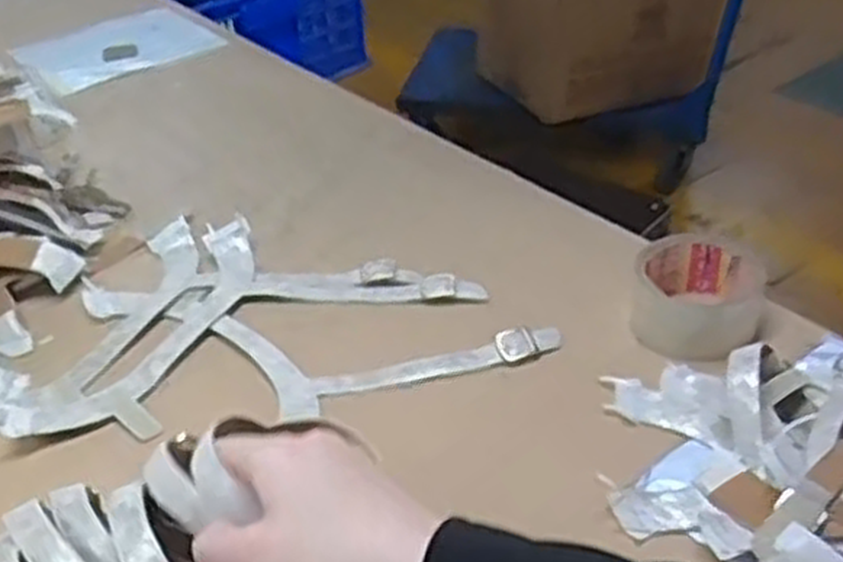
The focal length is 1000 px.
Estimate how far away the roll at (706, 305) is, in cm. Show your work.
Edges: (631, 297), (765, 297)
True size ~ 9.7 cm
Apparent size = 765 - 631 = 134 px
Depth = focal length * true size / apparent size = 1000 * 9.7 / 134 = 72.4 cm
